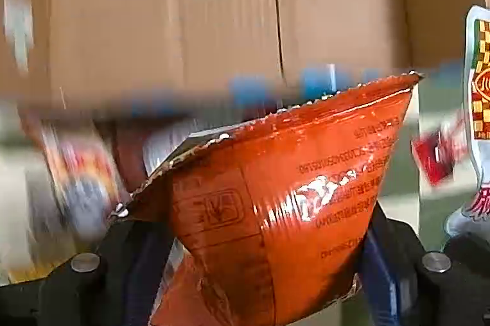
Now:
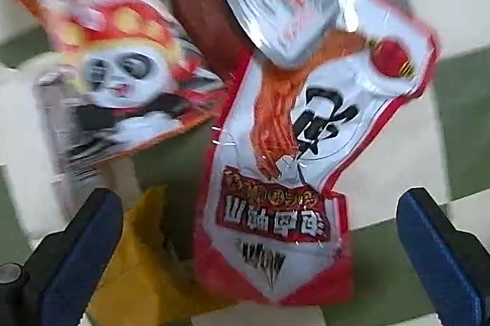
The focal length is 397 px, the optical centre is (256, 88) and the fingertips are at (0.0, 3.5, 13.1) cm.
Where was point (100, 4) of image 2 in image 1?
[73, 145]
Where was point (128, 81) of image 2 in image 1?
[85, 195]
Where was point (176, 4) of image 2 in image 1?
[116, 155]
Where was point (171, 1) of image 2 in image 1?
[113, 151]
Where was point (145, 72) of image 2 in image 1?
[95, 192]
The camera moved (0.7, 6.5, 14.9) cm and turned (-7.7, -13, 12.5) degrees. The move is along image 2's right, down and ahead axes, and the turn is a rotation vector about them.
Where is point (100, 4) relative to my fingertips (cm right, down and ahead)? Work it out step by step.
Match in image 1: (73, 145)
Lens distortion: too large to triangulate
Depth by eye: about 19.6 cm
Right of the camera: about -8.3 cm
Down from the camera: about -4.4 cm
Offset = (right, down, depth) - fingertips = (-8.3, -4.4, 19.6) - (0.0, 3.5, 13.1) = (-8.3, -7.9, 6.5) cm
Between the fingers? no
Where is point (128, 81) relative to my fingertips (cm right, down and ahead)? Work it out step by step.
Match in image 1: (85, 195)
Lens distortion: too large to triangulate
Depth by eye: about 19.7 cm
Right of the camera: about -6.6 cm
Down from the camera: about -0.4 cm
Offset = (right, down, depth) - fingertips = (-6.6, -0.4, 19.7) - (0.0, 3.5, 13.1) = (-6.6, -3.9, 6.6) cm
Between the fingers? no
